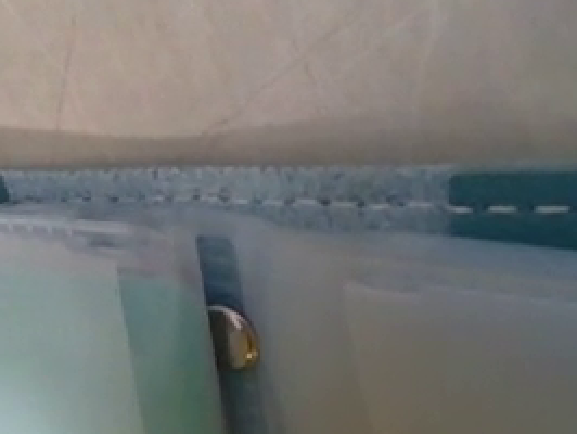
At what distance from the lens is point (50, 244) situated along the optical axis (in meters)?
0.076

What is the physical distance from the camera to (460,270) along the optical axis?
0.066 meters

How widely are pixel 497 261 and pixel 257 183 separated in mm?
20

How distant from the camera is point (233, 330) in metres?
0.074

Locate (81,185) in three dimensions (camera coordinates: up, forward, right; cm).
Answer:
(0.3, 7.9, -1.9)

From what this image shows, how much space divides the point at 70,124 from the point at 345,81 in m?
0.026

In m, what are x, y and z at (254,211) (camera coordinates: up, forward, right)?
(0.000, 0.073, -0.003)

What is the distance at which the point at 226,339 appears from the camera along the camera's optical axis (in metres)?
0.075

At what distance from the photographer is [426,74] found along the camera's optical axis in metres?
0.065

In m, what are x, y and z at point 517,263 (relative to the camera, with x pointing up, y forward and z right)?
(-0.004, 0.064, 0.017)

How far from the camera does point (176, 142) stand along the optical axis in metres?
0.074

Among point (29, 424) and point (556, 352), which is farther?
point (29, 424)

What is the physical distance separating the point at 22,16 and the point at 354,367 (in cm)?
4.2

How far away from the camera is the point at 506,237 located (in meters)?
0.066

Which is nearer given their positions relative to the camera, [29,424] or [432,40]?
[432,40]

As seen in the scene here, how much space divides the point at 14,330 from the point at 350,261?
0.114 ft

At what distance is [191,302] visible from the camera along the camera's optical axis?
72 millimetres

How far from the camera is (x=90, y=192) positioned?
0.079 m
